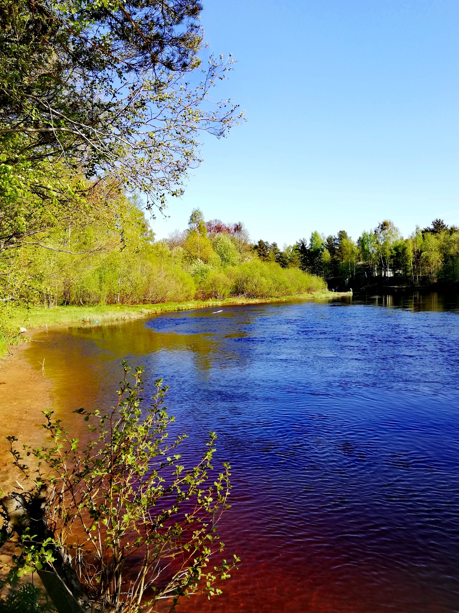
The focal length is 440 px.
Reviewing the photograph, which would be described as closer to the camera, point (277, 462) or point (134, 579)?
point (134, 579)

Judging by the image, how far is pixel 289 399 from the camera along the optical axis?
1523 centimetres

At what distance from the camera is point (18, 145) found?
7.14 m

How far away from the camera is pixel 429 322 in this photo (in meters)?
34.8

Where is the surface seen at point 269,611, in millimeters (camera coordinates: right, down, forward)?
(518, 3915, 5697)

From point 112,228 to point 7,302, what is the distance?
5.93 metres

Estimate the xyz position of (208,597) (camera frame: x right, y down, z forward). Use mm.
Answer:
(-248, 3373, 5143)

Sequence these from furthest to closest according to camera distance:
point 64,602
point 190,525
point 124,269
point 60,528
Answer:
point 124,269
point 190,525
point 60,528
point 64,602

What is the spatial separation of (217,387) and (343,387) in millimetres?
4772

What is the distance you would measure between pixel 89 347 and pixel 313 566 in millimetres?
22305

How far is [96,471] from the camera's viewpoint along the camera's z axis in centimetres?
435

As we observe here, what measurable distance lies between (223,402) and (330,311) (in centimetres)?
3708

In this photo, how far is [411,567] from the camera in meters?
6.69

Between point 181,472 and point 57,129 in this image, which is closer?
point 57,129

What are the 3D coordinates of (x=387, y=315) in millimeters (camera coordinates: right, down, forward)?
(15061, 886, 42056)

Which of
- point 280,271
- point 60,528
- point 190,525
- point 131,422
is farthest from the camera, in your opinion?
point 280,271

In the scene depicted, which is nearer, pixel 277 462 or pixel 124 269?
pixel 277 462

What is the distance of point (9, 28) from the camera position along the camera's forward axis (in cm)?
683

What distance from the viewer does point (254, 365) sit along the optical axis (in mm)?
21084

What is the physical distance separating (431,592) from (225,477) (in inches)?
137

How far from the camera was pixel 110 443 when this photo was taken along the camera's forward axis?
4694mm

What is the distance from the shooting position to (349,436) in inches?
462

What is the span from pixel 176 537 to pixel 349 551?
3.66 m
